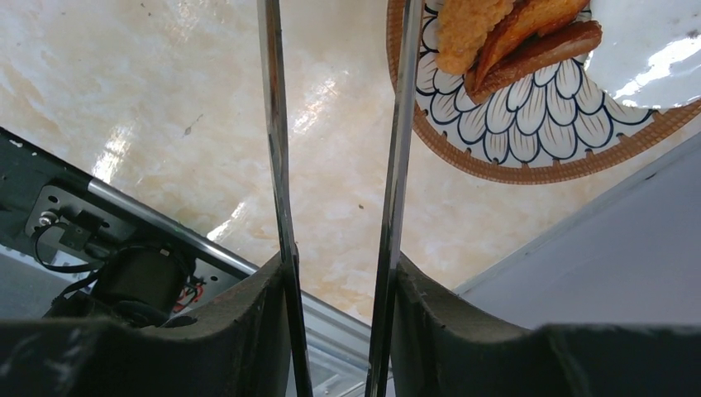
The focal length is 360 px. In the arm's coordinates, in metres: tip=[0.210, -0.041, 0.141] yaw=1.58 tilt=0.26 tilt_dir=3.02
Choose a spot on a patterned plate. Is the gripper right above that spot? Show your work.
Patterned plate: pixel (548, 132)
Going straight down, the gripper lands at: (338, 124)
Error right in the picture ≈ 0.142 m
Error up in the picture ≈ 0.003 m
Picture right, in the arm's axes = (cos(yaw), sin(yaw)) = (cos(1.58), sin(1.58)) = (-0.009, 1.000)
Picture up, in the arm's axes = (-sin(yaw), cos(yaw)) = (-1.000, -0.009)
Move = error right * picture right + error up * picture up = 0.142 * (-0.009, 1.000) + 0.003 * (-1.000, -0.009) = (-0.004, 0.142) m
Target = tip + move = (0.210, -0.041) + (-0.004, 0.142) = (0.206, 0.101) m
Length of the move = sqrt((-0.004)^2 + 0.142^2) = 0.142 m
Lined up (within 0.02 m)? 0.142 >= 0.02, so no
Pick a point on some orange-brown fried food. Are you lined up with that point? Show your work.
Orange-brown fried food: pixel (575, 39)
Going straight down, the gripper lands at: (338, 124)
Error right in the picture ≈ 0.122 m
Error up in the picture ≈ 0.067 m
Picture right, in the arm's axes = (cos(yaw), sin(yaw)) = (cos(1.58), sin(1.58)) = (-0.009, 1.000)
Picture up, in the arm's axes = (-sin(yaw), cos(yaw)) = (-1.000, -0.009)
Move = error right * picture right + error up * picture up = 0.122 * (-0.009, 1.000) + 0.067 * (-1.000, -0.009) = (-0.068, 0.121) m
Target = tip + move = (0.210, -0.041) + (-0.068, 0.121) = (0.142, 0.080) m
Length of the move = sqrt((-0.068)^2 + 0.121^2) = 0.139 m
Lined up (within 0.02 m)? 0.139 >= 0.02, so no
